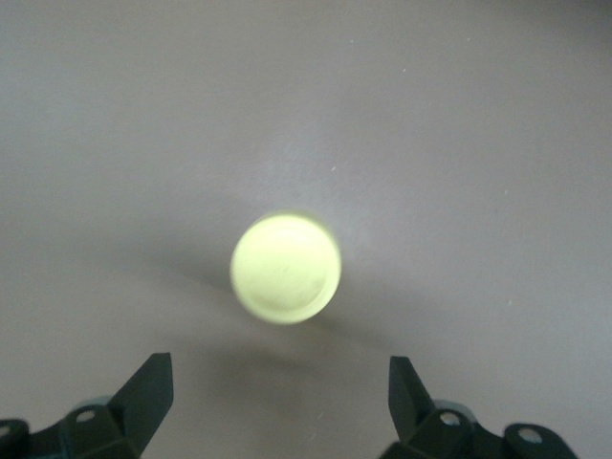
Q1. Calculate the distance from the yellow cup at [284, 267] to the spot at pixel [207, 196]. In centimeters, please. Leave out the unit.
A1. 11.5

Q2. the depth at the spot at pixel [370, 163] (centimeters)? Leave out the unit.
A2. 27.6

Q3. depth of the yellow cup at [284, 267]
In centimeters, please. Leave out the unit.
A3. 18.7

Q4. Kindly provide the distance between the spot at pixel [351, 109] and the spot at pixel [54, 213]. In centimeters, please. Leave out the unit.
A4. 23.3

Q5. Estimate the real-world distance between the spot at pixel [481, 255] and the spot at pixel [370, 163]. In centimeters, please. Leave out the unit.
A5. 10.8

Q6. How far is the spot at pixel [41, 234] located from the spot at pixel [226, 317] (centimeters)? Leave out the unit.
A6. 14.9

